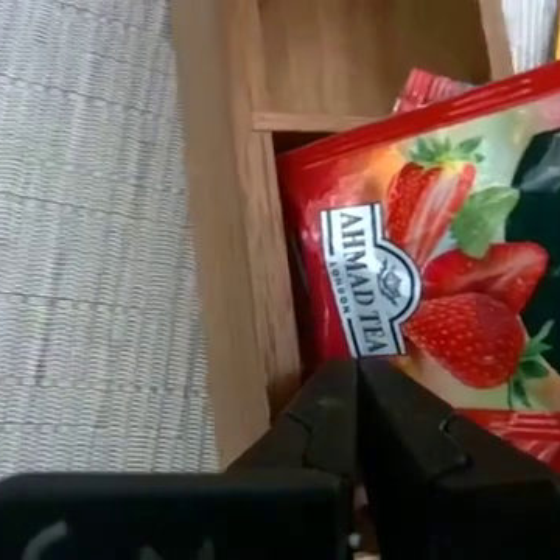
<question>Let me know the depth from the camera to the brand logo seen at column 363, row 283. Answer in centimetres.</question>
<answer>10.3 centimetres.</answer>
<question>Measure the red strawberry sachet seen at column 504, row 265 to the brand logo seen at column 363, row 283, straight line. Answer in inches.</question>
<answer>1.1 inches.</answer>
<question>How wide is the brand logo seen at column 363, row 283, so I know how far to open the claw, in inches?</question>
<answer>0.7 inches.</answer>
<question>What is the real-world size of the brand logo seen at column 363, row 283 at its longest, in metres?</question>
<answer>0.031 metres.</answer>
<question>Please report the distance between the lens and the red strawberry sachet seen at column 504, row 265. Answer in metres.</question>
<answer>0.089 metres.</answer>
